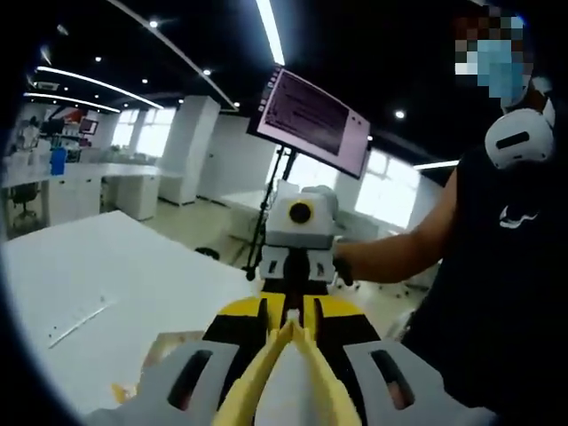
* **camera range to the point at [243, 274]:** 71 centimetres
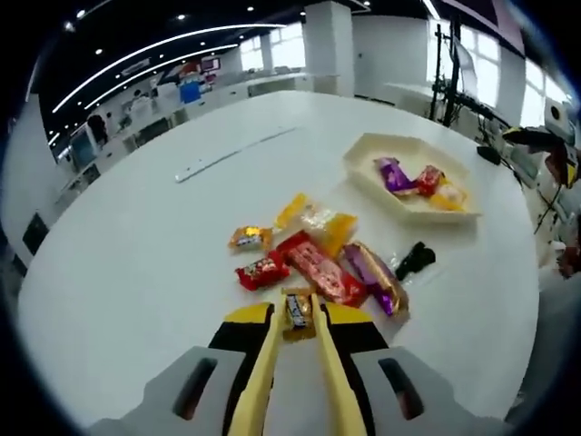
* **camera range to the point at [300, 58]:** 354 centimetres
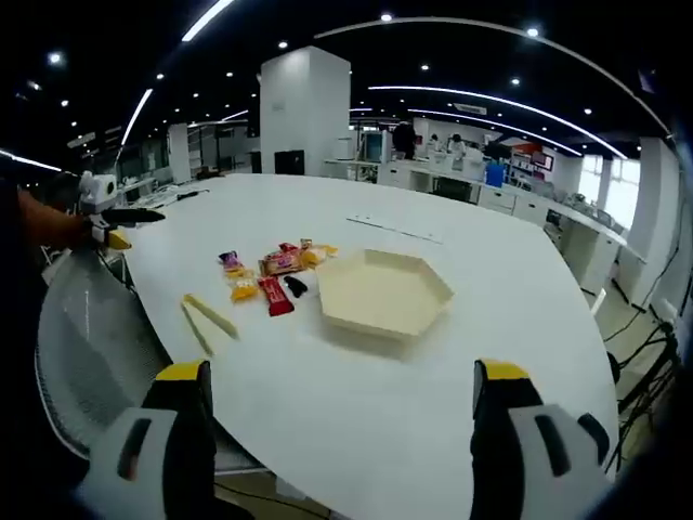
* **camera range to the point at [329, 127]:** 292 centimetres
